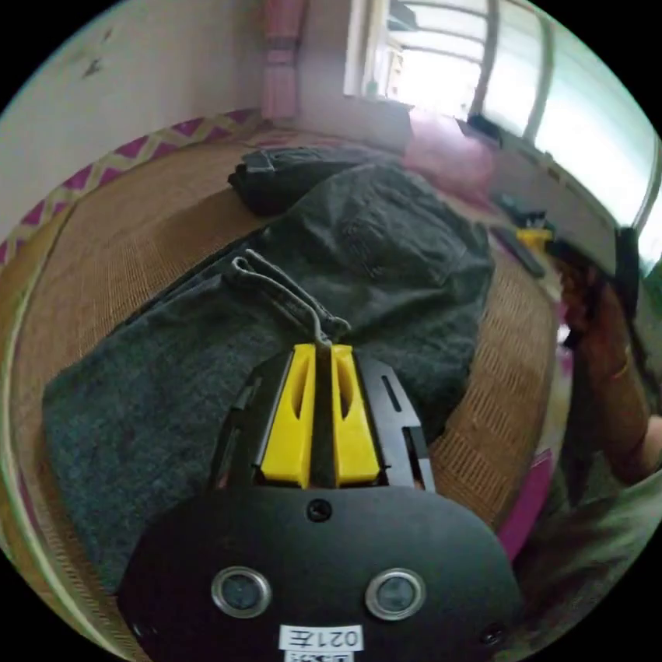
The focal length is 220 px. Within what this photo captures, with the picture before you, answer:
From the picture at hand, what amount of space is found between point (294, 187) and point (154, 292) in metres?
0.355

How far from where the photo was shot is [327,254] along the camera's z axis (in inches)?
12.20

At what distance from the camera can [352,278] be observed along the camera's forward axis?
0.297 m

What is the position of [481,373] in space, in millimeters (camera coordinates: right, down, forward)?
(200, 54, 249)

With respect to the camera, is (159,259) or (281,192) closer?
(159,259)

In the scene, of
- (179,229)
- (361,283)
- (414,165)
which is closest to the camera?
(361,283)

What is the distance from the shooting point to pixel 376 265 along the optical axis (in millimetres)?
311

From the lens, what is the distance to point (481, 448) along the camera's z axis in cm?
19.3

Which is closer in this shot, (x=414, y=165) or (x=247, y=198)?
(x=247, y=198)

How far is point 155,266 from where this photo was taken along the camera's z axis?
32.8cm

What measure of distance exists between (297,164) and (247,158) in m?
0.162

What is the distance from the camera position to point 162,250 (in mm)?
357

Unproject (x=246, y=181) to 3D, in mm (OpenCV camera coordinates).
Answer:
(-188, -343, 416)

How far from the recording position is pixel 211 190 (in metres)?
0.540

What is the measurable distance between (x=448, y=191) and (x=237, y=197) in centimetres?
79.3

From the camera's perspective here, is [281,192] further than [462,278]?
Yes

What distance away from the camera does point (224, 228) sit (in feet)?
1.346

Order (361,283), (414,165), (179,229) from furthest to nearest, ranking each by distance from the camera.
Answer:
(414,165), (179,229), (361,283)

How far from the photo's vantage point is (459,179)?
71.7 centimetres

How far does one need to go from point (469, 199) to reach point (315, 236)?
2.826 ft

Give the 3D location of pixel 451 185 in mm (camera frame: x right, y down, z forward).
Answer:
(508, -619, 735)

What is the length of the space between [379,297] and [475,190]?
0.940 m

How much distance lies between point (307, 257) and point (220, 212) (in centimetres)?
32.6
